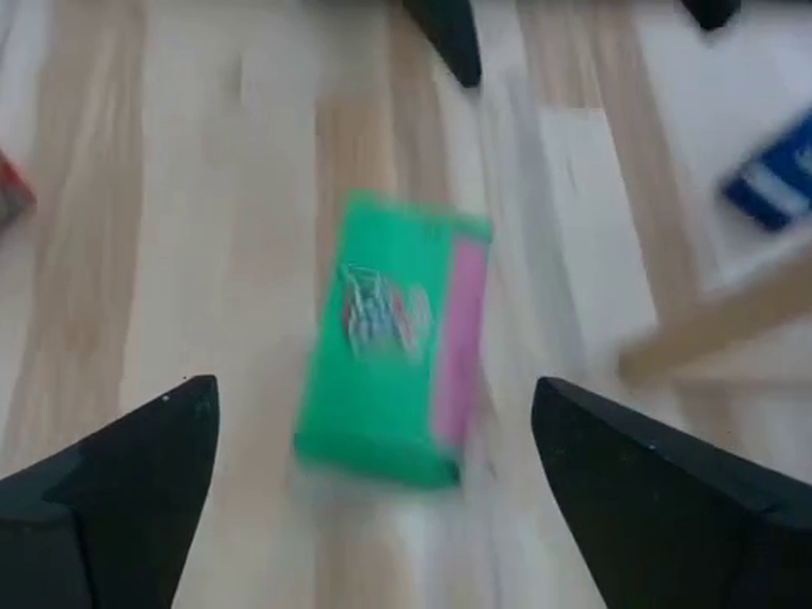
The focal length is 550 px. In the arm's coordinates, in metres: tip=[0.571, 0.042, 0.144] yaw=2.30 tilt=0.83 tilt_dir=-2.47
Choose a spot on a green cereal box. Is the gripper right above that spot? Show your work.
Green cereal box: pixel (393, 339)
Where the gripper would land: (362, 436)
Error right in the image ≈ 0.008 m
Error up in the image ≈ 0.026 m
Image right, in the arm's axes = (cos(yaw), sin(yaw)) = (cos(2.30), sin(2.30)) = (-0.666, 0.746)
Image up, in the arm's axes = (-sin(yaw), cos(yaw)) = (-0.746, -0.666)
Move = error right * image right + error up * image up = 0.008 * (-0.666, 0.746) + 0.026 * (-0.746, -0.666) = (-0.025, -0.011) m
Goal = tip + move = (0.571, 0.042) + (-0.025, -0.011) = (0.546, 0.031) m
Length of the move = sqrt((-0.025)^2 + (-0.011)^2) = 0.027 m
Lined up (within 0.02 m)? 0.027 >= 0.02, so no
